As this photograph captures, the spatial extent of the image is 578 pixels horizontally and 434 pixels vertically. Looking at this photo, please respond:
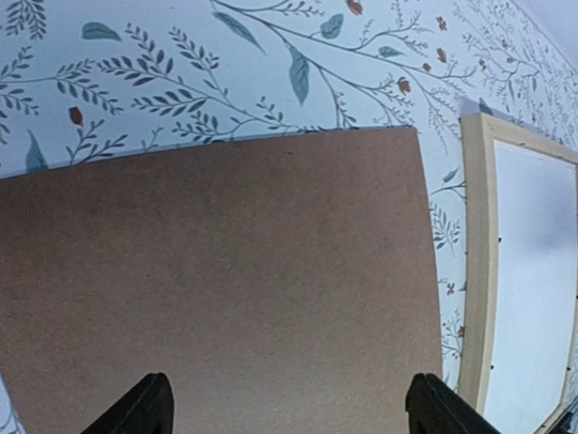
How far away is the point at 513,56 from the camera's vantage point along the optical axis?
38.3 centimetres

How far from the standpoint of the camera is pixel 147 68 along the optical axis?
17.3 centimetres

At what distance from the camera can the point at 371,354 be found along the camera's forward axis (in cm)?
24.5

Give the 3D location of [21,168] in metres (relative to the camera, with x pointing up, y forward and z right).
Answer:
(0.023, 0.142, -0.129)

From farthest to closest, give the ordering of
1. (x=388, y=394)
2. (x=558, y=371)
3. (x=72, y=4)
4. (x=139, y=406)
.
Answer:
(x=558, y=371), (x=388, y=394), (x=72, y=4), (x=139, y=406)

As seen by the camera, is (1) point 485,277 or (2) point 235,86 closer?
(2) point 235,86

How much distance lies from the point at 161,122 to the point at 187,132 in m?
0.015

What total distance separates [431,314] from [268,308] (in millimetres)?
149

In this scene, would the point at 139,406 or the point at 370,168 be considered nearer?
the point at 139,406

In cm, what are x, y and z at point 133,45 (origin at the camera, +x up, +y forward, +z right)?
(9.2, 16.9, -8.4)

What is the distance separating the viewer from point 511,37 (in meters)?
0.386

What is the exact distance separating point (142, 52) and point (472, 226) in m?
0.290

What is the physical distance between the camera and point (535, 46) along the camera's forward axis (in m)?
0.436

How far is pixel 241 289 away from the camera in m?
0.198

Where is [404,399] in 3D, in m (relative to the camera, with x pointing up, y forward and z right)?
(-0.150, 0.264, 0.094)

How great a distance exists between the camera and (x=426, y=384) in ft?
0.285

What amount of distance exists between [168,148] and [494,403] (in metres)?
0.402

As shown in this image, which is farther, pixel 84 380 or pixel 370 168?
pixel 370 168

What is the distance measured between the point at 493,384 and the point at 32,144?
1.426ft

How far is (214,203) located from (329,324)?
10.7cm

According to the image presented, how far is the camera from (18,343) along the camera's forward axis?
0.454 feet

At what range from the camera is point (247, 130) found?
0.202m

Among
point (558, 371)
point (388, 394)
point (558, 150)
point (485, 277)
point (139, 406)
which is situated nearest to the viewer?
point (139, 406)
